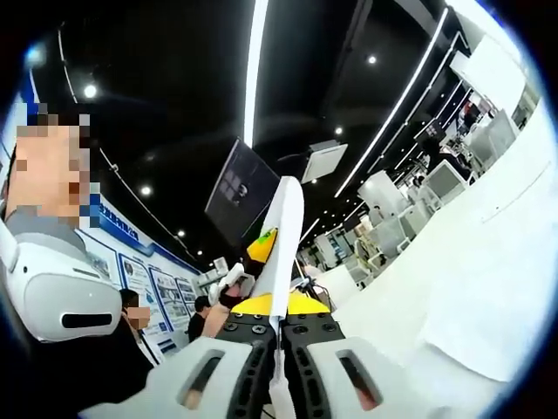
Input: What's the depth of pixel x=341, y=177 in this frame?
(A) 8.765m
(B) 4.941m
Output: (B) 4.941m
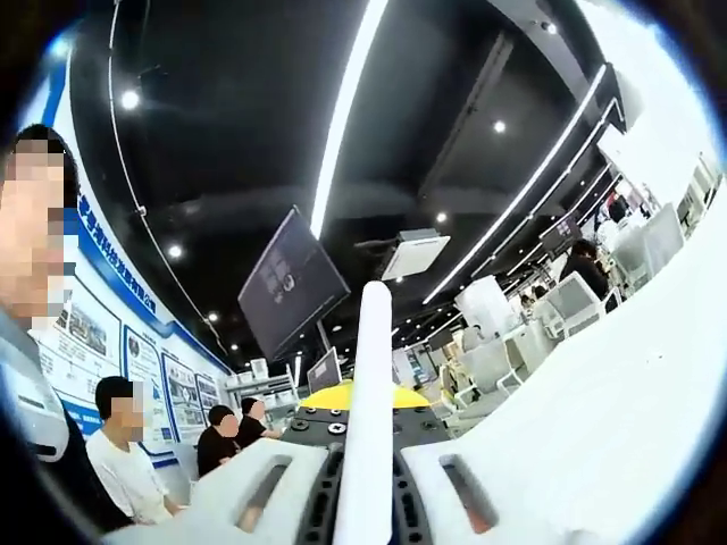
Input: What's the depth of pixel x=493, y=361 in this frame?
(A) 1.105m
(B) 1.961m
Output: (B) 1.961m
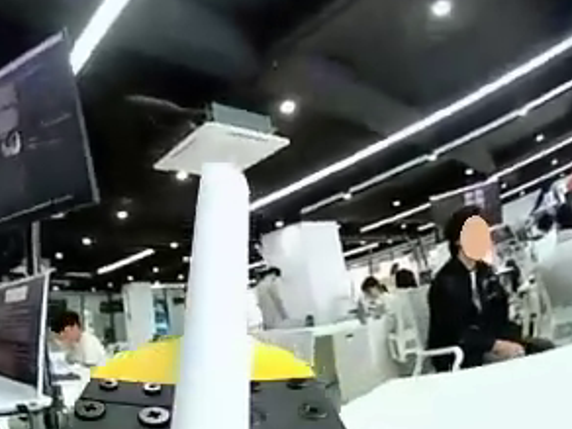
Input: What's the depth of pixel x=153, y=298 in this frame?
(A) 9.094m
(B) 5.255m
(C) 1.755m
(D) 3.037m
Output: (B) 5.255m
